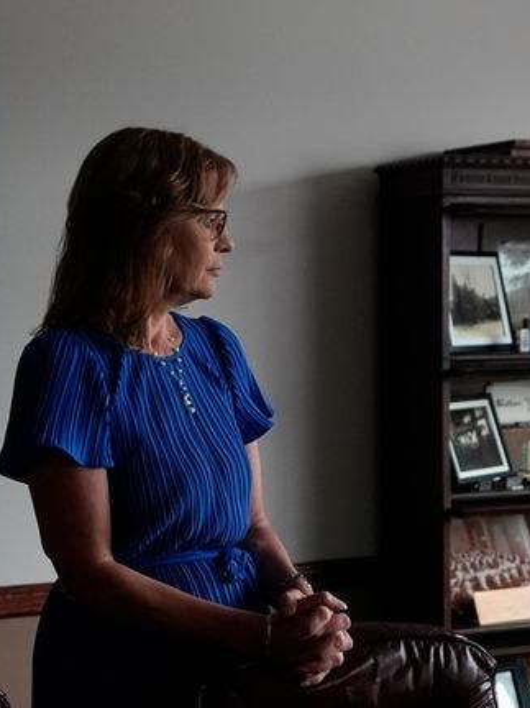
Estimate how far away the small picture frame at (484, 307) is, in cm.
285.7
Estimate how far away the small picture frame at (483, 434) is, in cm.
284.0
